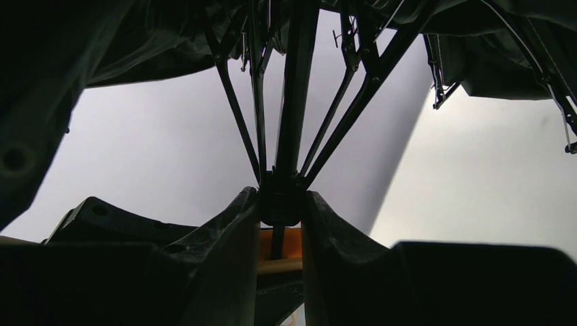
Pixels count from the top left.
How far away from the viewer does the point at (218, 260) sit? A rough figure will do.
7cm
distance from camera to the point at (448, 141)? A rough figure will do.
54cm
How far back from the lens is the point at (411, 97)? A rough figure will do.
69cm
